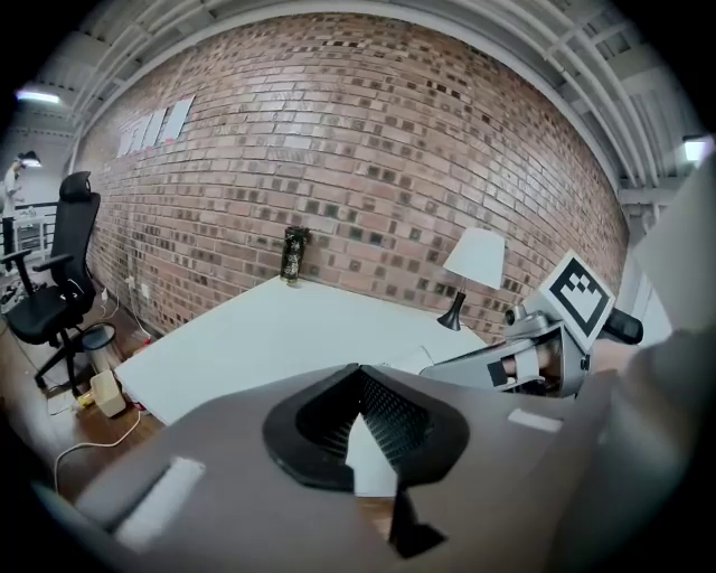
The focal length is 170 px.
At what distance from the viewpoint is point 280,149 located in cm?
55.3

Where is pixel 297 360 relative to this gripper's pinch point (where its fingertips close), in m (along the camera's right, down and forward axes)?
(-0.112, 0.079, 0.155)

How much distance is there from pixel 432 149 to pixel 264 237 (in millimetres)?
790

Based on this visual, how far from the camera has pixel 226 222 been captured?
624 millimetres

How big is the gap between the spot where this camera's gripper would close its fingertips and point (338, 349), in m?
0.237

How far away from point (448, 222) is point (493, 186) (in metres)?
0.314

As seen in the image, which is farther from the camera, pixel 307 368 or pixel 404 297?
pixel 404 297

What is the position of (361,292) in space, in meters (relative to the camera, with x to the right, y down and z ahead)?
(0.017, 0.037, 0.700)

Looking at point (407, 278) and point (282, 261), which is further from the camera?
point (407, 278)

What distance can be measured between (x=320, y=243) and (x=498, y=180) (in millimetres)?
862

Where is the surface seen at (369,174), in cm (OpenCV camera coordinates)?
(4.7, -42.5, 58.5)

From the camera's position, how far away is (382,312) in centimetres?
57.5

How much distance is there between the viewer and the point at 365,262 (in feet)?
2.196

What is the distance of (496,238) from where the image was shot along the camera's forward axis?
1.514 ft

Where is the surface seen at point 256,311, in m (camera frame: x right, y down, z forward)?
(-0.238, 0.066, 0.362)

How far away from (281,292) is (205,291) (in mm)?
590

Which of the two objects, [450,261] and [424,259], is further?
[424,259]

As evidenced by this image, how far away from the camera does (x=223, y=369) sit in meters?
0.190

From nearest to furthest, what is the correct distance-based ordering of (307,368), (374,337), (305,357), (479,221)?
(307,368) < (305,357) < (374,337) < (479,221)

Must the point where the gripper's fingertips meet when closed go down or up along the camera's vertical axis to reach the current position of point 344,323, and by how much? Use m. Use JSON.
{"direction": "down", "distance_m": 0.052}

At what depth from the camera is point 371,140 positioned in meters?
0.548

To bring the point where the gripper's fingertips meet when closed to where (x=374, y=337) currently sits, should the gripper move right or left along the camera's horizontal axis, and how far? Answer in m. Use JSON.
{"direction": "right", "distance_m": 0.033}

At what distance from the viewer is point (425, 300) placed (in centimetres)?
70.9

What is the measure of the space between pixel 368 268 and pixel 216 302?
2.585 ft

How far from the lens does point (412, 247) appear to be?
654mm

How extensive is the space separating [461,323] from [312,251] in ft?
2.344

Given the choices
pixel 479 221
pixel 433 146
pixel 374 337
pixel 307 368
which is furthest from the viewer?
pixel 479 221
